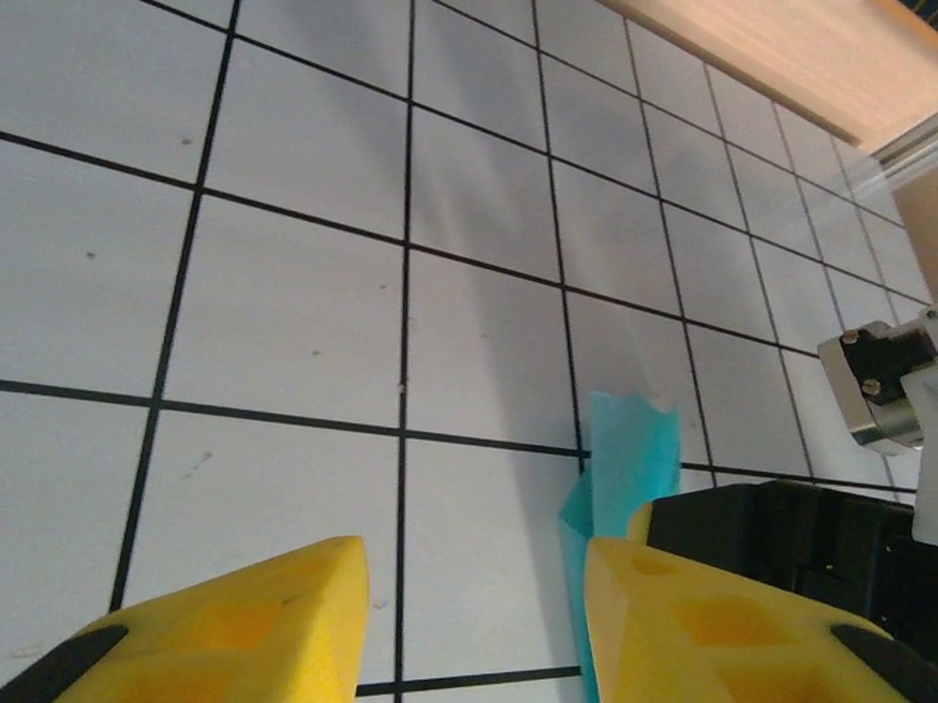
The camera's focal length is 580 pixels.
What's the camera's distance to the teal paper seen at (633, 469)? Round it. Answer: Roughly 31 cm from the viewpoint.
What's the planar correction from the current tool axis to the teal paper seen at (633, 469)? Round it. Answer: In the end effector's frame, pointing the fingers straight at the teal paper seen at (633, 469) calls for a shift of 9 cm right and 12 cm down.
